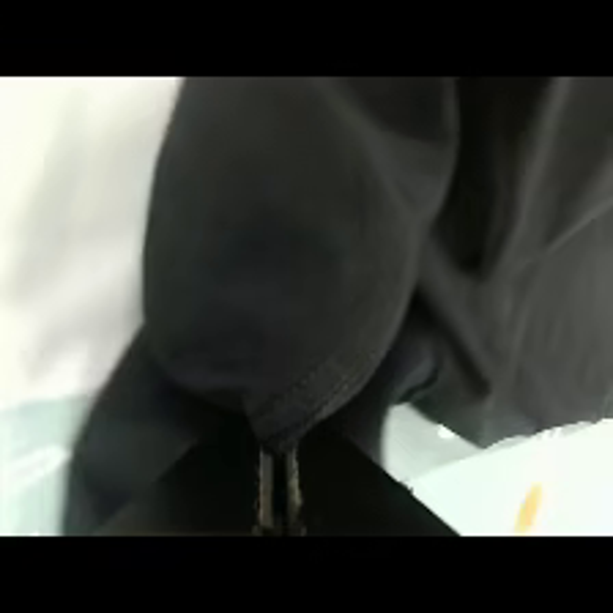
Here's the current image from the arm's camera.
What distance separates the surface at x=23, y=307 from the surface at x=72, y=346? about 0.02 m
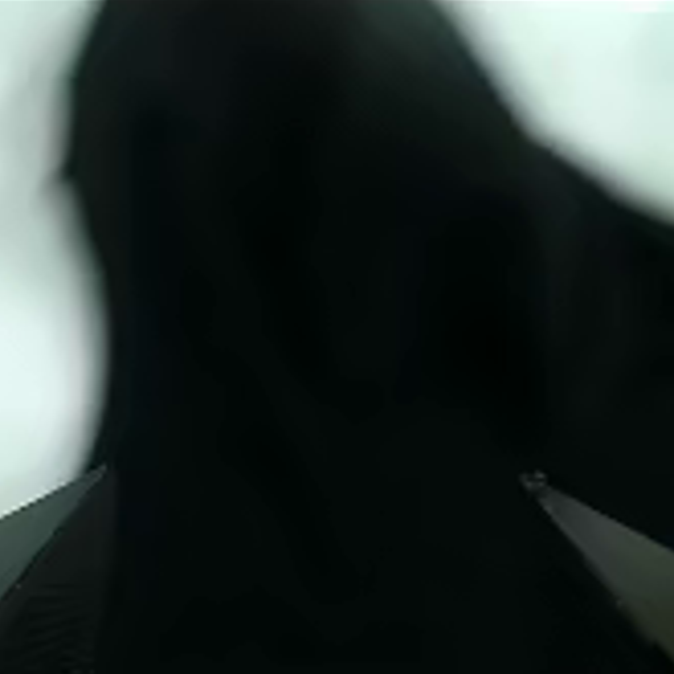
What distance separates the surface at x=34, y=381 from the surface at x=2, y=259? about 0.04 m
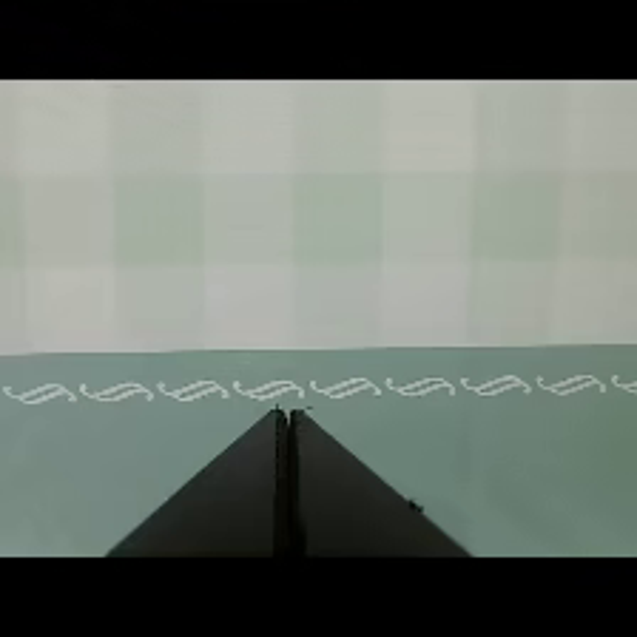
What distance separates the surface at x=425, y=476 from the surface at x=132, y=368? about 0.15 m
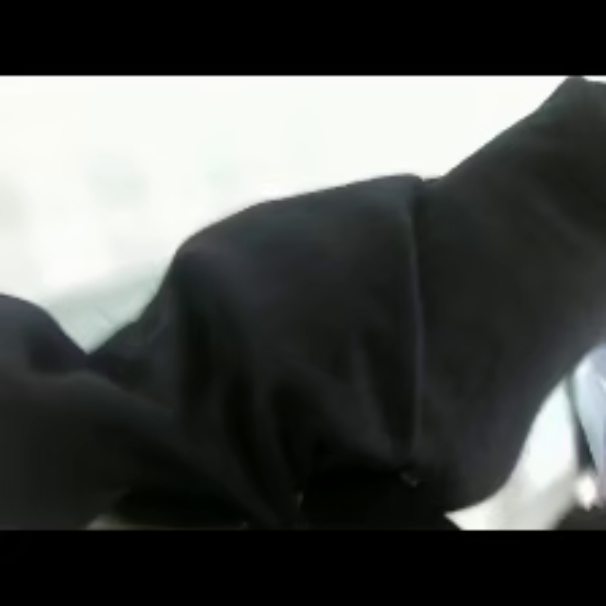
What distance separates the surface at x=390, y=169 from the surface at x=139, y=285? about 0.22 m
